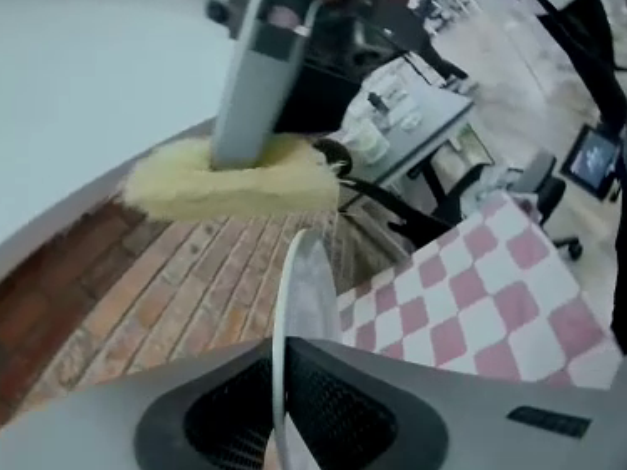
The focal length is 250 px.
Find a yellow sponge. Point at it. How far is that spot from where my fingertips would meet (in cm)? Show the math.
Where the fingertips would meet: pixel (295, 330), depth ~ 11.0 cm
Yellow sponge: pixel (169, 184), depth ~ 10.6 cm
Ahead = object depth - fingertip depth = 10.6 - 11.0 = -0.4 cm
Right of the fingertips ~ -5.6 cm
Down from the fingertips ~ -6.6 cm
Total distance = sqrt(ahead**2 + right**2 + down**2) = sqrt((-0.4)**2 + (-5.6)**2 + (-6.6)**2) = 8.7 cm
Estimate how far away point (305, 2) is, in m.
0.105
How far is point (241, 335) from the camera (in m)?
0.565
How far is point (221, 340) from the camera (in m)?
0.528
